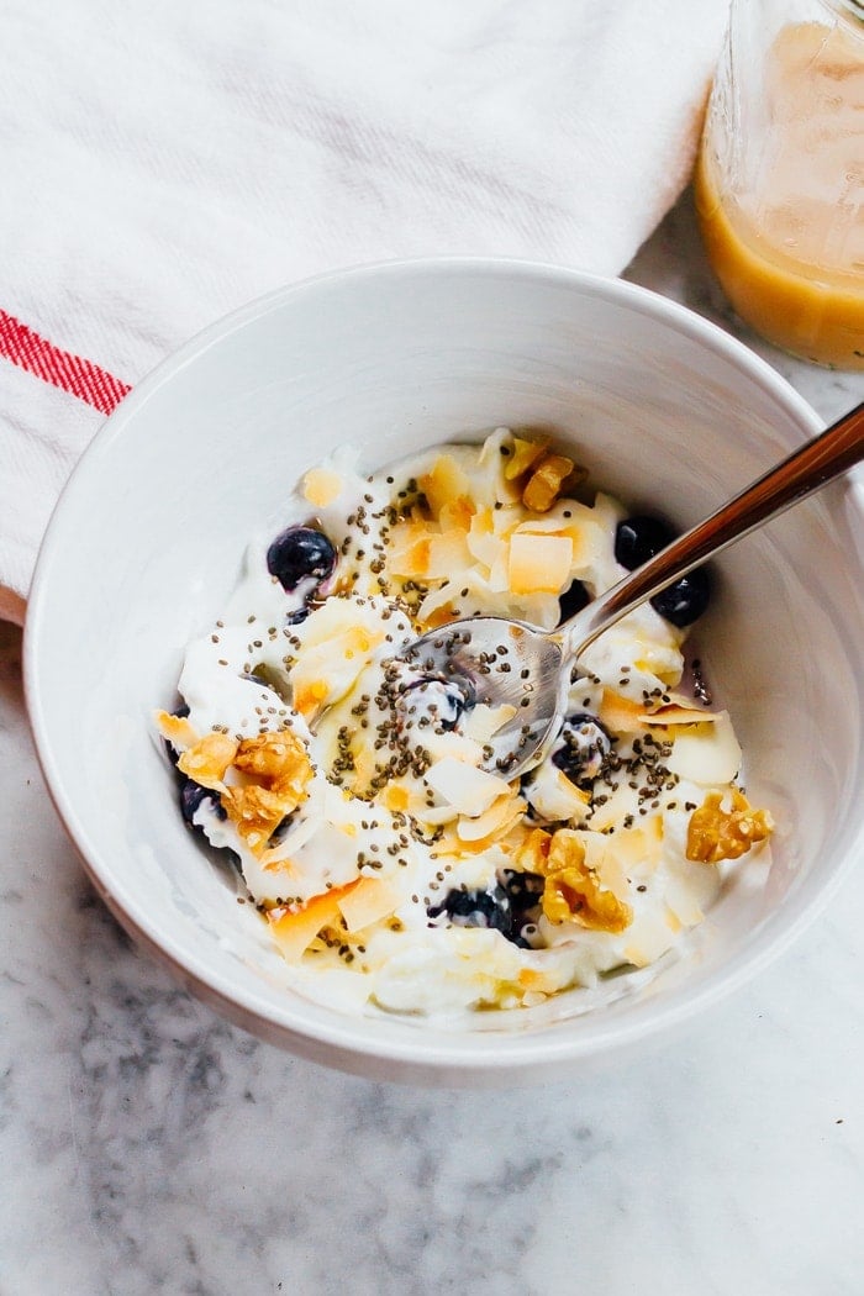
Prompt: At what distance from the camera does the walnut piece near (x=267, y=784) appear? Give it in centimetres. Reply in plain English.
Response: Seen from the camera, the walnut piece near (x=267, y=784) lies at a depth of 37.2 cm.

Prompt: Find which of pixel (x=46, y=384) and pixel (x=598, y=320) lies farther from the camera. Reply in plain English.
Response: Of pixel (x=46, y=384) and pixel (x=598, y=320), the more distant from the viewpoint is pixel (x=46, y=384).

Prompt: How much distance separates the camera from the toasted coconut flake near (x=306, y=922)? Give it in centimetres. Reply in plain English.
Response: The distance between the lens and the toasted coconut flake near (x=306, y=922) is 36.7 cm.

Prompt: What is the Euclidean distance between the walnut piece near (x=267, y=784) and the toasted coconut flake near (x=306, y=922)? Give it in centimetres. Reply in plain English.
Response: distance from the walnut piece near (x=267, y=784) to the toasted coconut flake near (x=306, y=922) is roughly 2.6 cm

